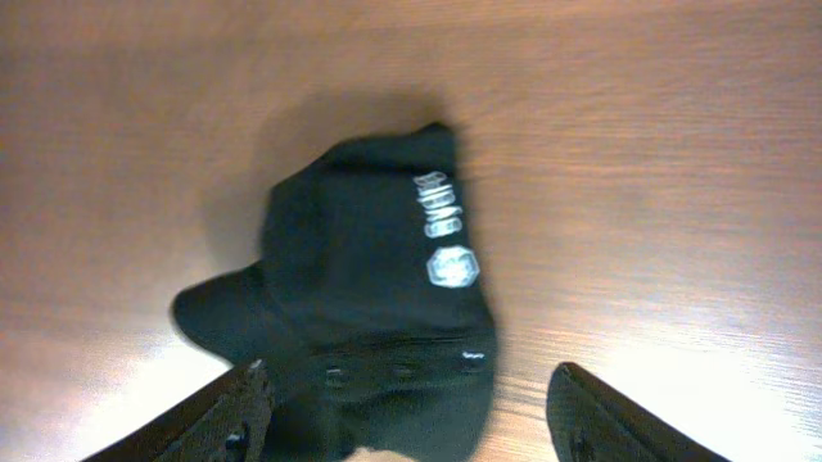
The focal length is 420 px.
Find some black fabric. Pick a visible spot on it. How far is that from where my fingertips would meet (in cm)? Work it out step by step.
Where the fingertips would meet: pixel (406, 382), depth: about 9.5 cm
Black fabric: pixel (357, 308), depth: about 26.9 cm
Ahead = object depth - fingertip depth = 26.9 - 9.5 = 17.4 cm
Right of the fingertips: about -3.2 cm
Down from the fingertips: about 1.6 cm
Straight-line distance = sqrt(ahead^2 + right^2 + down^2) = sqrt(17.4^2 + (-3.2)^2 + 1.6^2) = 17.8 cm
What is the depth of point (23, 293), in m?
0.42
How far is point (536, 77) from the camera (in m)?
0.27
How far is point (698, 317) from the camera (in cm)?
25.9
